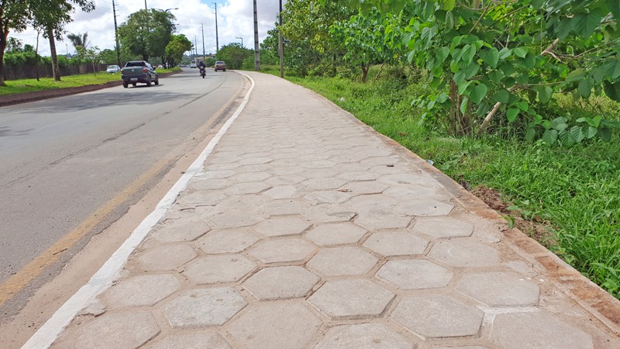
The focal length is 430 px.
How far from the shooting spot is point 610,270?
7.59 ft

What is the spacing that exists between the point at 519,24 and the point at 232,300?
4451 mm

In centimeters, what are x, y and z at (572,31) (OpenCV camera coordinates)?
(227, -124, 375)

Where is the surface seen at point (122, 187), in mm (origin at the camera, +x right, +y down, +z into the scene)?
(-1976, 134, 4559)

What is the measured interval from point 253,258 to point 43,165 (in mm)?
4214

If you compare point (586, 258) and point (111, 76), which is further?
point (111, 76)

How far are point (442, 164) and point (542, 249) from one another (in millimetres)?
2187

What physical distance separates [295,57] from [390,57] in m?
23.6

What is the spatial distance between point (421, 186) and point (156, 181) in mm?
2819

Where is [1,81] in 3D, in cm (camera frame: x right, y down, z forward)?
(-1466, -441, 2062)

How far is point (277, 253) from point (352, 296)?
679 mm

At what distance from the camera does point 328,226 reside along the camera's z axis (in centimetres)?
317

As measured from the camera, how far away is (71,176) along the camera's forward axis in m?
4.99

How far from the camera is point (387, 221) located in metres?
3.24

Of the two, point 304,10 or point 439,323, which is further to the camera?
point 304,10

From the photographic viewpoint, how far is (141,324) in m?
2.05

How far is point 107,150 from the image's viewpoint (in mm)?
6434

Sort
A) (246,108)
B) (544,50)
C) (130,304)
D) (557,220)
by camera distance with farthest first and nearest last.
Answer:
(246,108) > (544,50) > (557,220) > (130,304)

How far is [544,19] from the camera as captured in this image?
13.1 feet

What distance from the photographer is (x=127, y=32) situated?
6131cm

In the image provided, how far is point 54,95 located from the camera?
732 inches

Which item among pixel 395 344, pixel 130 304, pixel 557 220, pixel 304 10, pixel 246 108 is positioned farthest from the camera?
pixel 304 10
